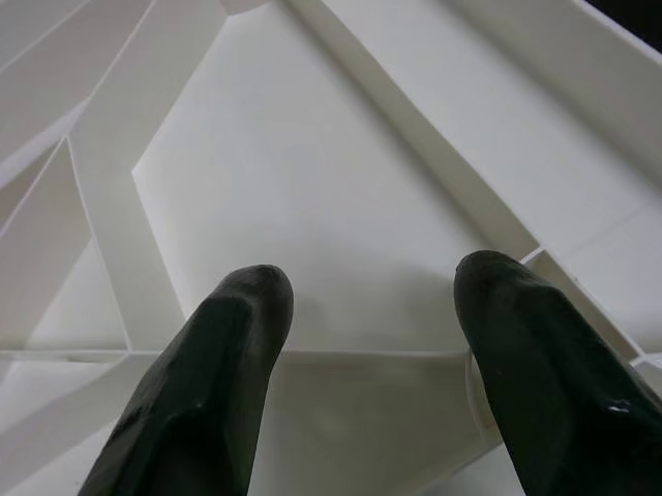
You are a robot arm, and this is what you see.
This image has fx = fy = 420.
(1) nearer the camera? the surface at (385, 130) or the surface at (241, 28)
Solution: The surface at (385, 130).
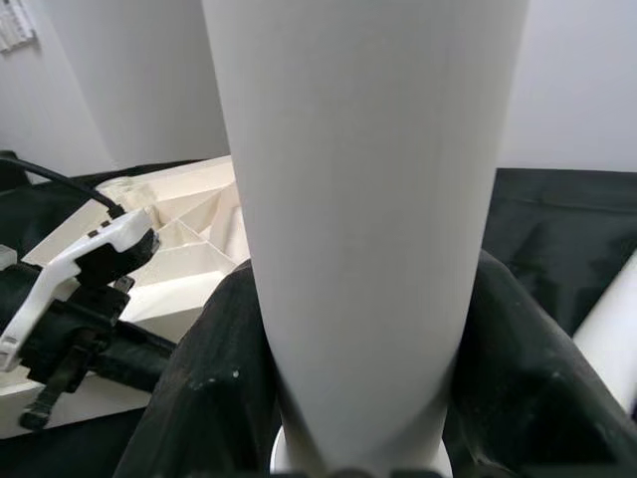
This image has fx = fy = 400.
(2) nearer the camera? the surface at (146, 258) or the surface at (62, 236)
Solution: The surface at (146, 258).
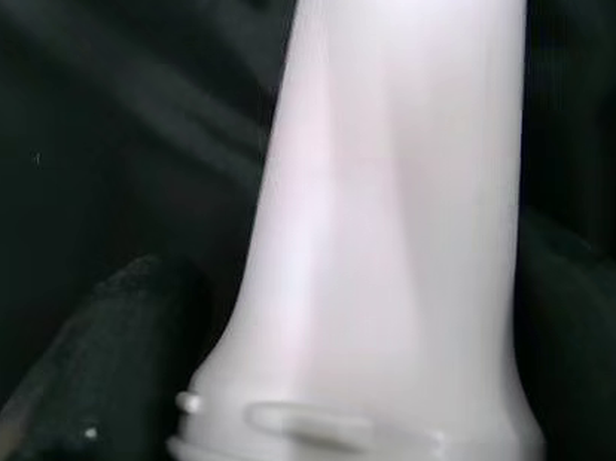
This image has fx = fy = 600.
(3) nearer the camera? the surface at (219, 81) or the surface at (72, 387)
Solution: The surface at (72, 387).
